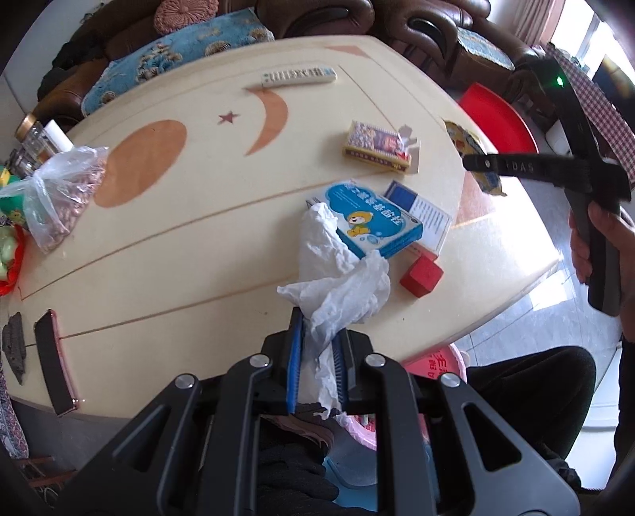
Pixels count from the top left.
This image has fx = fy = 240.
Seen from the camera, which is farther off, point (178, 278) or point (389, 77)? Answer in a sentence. The farther one is point (389, 77).
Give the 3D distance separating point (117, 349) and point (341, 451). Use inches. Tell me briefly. Best guess: 25.8 inches.
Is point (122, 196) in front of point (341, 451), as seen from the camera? yes
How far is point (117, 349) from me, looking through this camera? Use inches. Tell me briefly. 8.1 inches from the camera.
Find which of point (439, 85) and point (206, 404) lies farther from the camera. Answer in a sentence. Point (439, 85) lies farther out.
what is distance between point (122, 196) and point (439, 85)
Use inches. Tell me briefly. 67.1 inches
